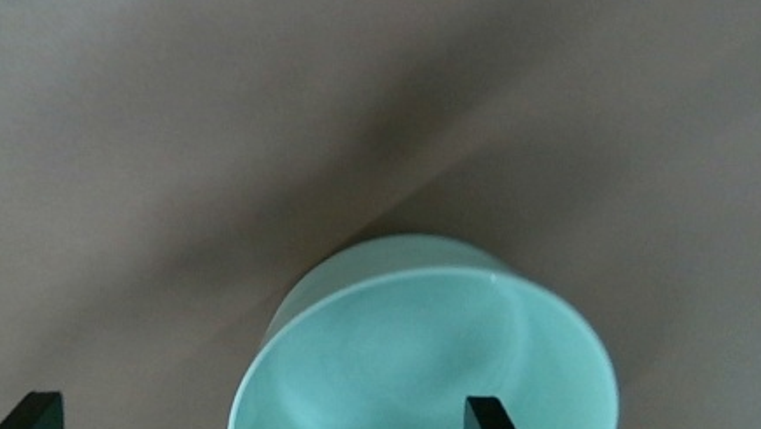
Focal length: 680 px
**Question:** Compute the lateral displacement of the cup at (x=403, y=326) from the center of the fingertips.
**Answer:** 0.044 m to the right

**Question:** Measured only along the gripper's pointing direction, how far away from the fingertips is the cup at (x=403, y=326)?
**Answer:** 0.083 m

